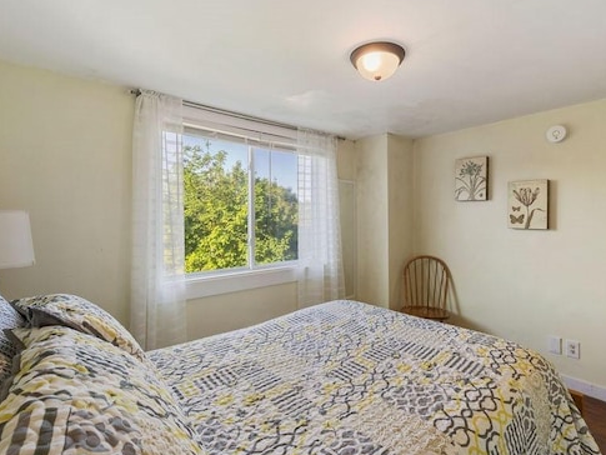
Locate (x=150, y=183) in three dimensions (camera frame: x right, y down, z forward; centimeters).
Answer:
(-106, -32, 241)

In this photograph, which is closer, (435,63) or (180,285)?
(435,63)

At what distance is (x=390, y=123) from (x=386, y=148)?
383mm

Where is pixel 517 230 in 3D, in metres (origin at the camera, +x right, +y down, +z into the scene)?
(1.94, 0.03, 2.77)

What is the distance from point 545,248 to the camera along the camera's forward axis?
2601 mm

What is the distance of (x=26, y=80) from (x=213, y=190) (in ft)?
4.33

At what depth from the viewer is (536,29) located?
1.42 m

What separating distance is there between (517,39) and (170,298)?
8.83 feet

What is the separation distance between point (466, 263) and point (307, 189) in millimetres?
1770

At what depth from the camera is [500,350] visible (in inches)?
59.2

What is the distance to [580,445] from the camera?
51.4 inches

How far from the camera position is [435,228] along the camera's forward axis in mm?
3440

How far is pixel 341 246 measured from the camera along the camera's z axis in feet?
11.7

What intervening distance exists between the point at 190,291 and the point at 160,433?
2041mm

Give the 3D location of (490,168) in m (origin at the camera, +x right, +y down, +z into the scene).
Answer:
(1.80, -0.57, 2.94)

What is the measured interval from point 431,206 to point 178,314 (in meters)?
2.66

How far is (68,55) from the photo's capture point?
6.33 feet

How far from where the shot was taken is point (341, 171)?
3612 millimetres

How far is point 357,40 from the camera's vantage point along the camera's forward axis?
1600 mm

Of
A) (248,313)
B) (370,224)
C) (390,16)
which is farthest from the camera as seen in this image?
(370,224)

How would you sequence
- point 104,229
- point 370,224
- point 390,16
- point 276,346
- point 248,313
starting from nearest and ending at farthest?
point 390,16 < point 276,346 < point 104,229 < point 248,313 < point 370,224

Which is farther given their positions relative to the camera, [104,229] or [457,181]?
[457,181]

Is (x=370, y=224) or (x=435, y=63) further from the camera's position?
(x=370, y=224)
